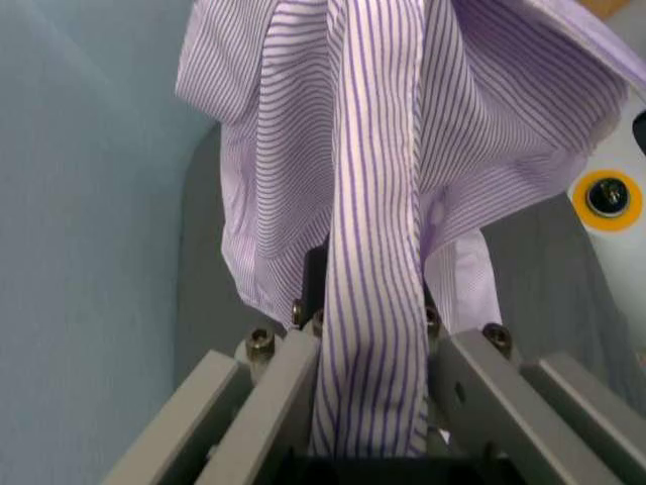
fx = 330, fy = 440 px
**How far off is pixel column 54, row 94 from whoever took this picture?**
50.4 centimeters

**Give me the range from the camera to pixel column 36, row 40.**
50.1 centimeters

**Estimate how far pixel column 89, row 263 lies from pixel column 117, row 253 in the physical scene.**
5.1 centimeters

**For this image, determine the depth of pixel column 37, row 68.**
49.2 centimeters

